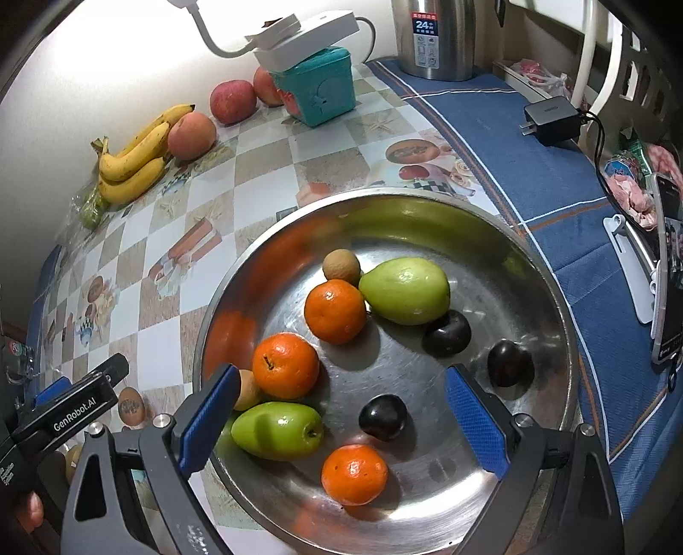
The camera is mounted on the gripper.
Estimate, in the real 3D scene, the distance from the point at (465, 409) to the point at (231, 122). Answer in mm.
The distance from the point at (465, 409) to the point at (231, 122) is 433 mm.
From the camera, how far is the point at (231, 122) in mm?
In camera coordinates, the point at (231, 122) has a depth of 310 mm.
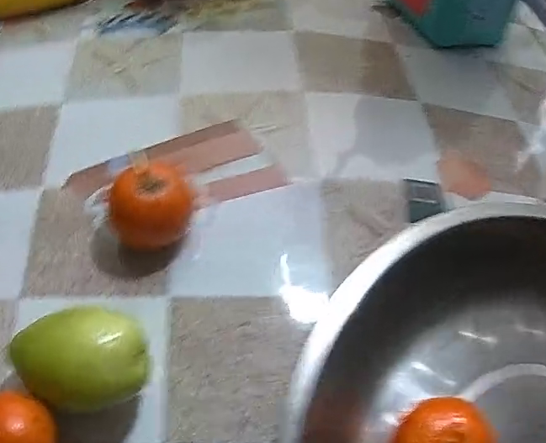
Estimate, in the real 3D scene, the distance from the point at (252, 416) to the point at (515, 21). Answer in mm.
The distance from the point at (252, 416) to the point at (515, 21) is 377 mm.
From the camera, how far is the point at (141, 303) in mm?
In camera coordinates, the point at (141, 303) has a depth of 208 mm.
